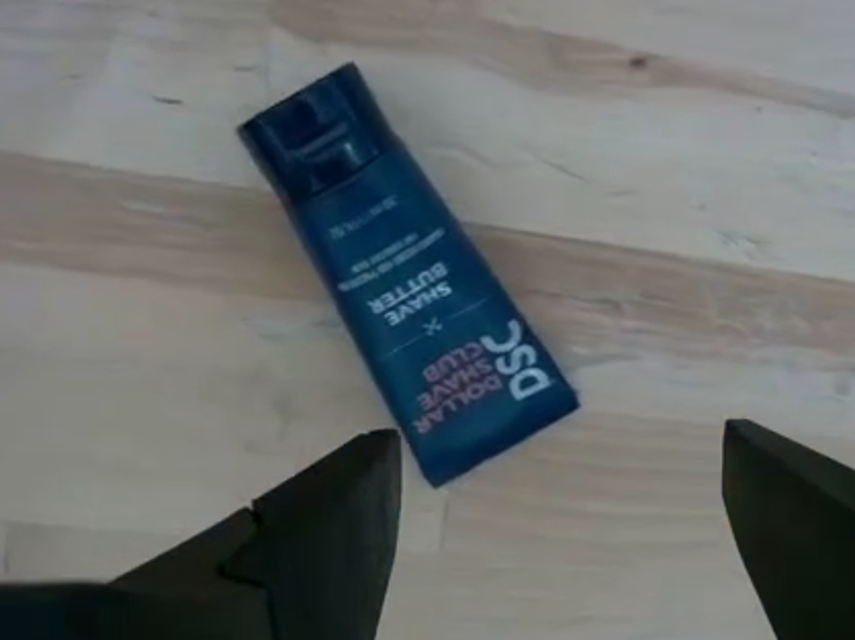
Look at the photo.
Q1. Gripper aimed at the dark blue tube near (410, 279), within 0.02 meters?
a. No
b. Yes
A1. a

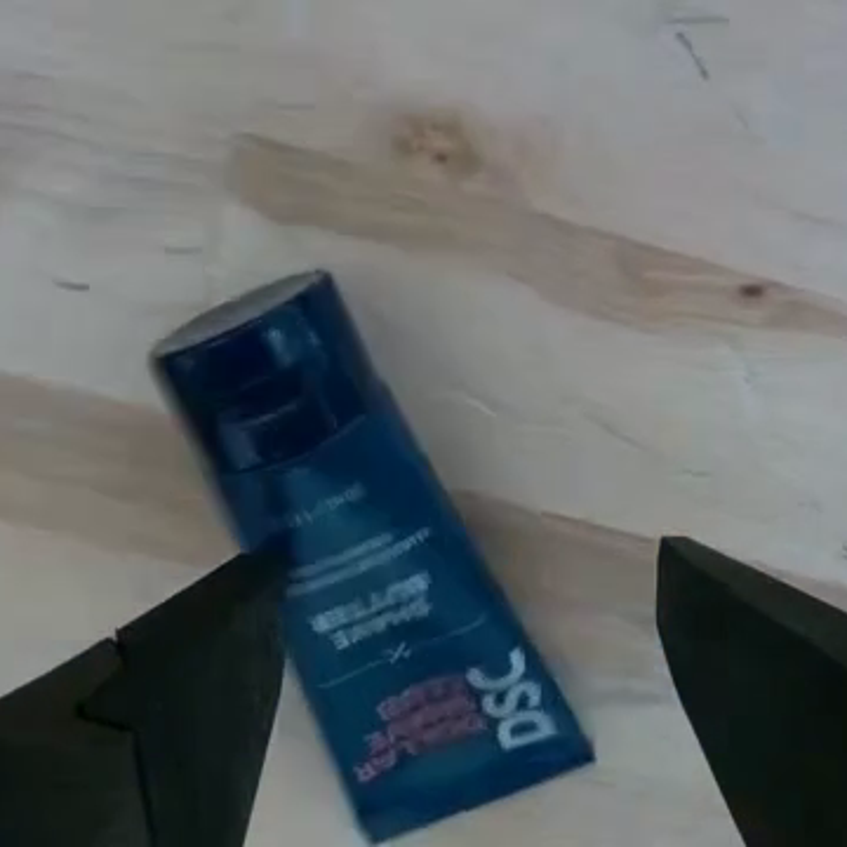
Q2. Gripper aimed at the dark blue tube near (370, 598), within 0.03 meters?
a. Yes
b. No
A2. a

